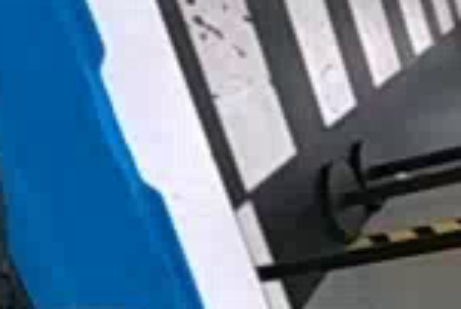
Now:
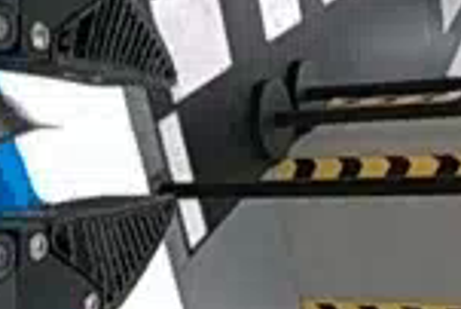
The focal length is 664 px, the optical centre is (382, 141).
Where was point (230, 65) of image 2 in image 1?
[295, 154]
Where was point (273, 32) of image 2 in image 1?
[331, 118]
